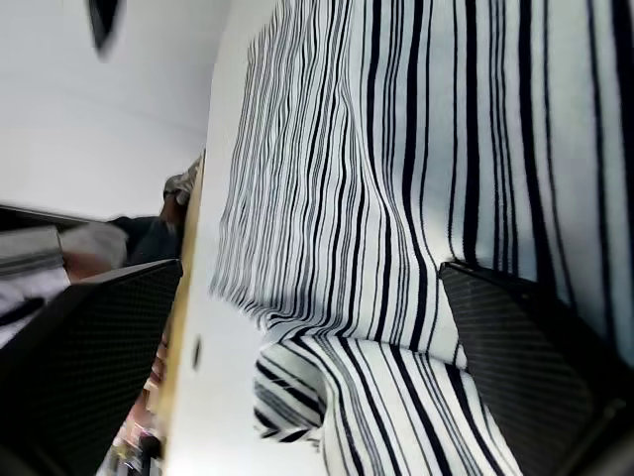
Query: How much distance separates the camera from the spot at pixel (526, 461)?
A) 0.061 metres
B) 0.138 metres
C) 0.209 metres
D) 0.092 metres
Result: A
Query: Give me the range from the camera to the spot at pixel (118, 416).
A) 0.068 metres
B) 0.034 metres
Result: A
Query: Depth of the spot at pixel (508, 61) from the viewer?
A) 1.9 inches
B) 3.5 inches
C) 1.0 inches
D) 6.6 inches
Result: B
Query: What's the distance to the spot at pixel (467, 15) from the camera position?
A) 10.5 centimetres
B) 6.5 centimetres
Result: A
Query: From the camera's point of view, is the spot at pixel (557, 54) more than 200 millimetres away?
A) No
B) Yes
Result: A
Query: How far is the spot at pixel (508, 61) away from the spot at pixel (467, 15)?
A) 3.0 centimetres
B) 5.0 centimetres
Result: A
